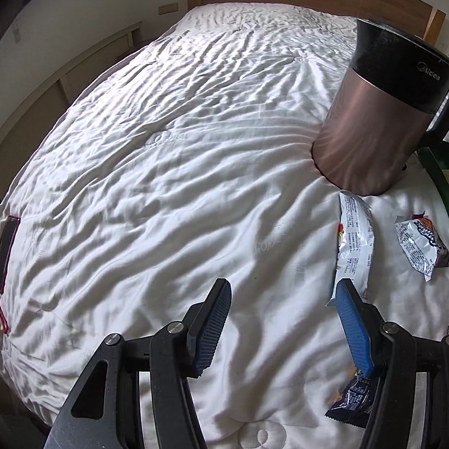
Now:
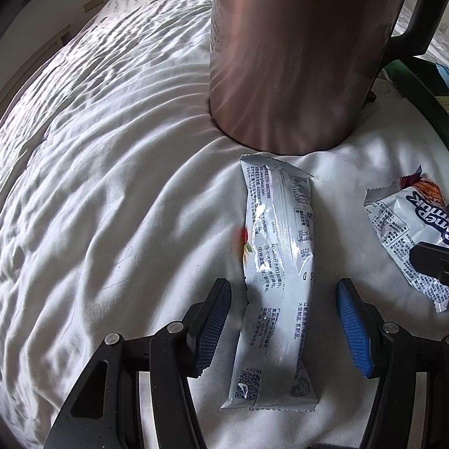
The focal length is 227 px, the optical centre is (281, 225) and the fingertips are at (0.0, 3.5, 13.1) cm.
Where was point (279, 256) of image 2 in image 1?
[358, 238]
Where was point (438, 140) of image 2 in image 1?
[438, 197]
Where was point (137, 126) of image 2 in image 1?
[276, 154]
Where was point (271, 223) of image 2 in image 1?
[355, 222]
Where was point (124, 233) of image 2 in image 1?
[279, 212]
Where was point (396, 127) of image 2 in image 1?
[415, 187]
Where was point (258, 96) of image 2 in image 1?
[350, 160]
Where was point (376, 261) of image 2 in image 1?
[397, 251]
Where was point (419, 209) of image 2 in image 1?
[419, 228]
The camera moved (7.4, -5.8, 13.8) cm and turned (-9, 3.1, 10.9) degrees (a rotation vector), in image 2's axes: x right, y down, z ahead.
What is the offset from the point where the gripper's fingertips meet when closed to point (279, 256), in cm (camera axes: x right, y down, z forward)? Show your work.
Same point in image 1: (358, 238)
Lens distortion: small
Corrected for the turn = (358, 238) rotated by (9, -3.1, -10.9) degrees = (343, 189)
Parallax in y = 189 - 256 = -67 px
Pixels from centre = 189 - 225 = -36 px
Depth = (focal length * move down - pixels from centre * move ahead) / parallax = (227 * (-5.8) - (-36) * 13.8) / (-67) = (-1316.6 - (-496.8)) / (-67) = -819.8 / (-67) = 12.2 cm
Right of the camera = (x - centre x) * depth / focal length = (279 - 281) * 12.2 / 227 = -0.1 cm
Down from the camera = (y - centre y) * depth / focal length = (256 - 225) * 12.2 / 227 = 1.7 cm
From the fingertips = (right, down, depth) - fingertips = (-0.1, 1.7, 12.2) - (0.0, 3.5, 13.1) = (-0.1, -1.8, -0.9) cm
Between the fingers? no
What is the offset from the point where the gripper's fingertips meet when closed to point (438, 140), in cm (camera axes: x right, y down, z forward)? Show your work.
Same point in image 1: (438, 197)
Lens distortion: too large to triangulate
Depth ≈ 18.1 cm
Right of the camera ≈ 16.3 cm
Down from the camera ≈ -8.8 cm
From the fingertips = (right, down, depth) - fingertips = (16.3, -8.8, 18.1) - (0.0, 3.5, 13.1) = (16.3, -12.3, 5.0) cm
Between the fingers? no
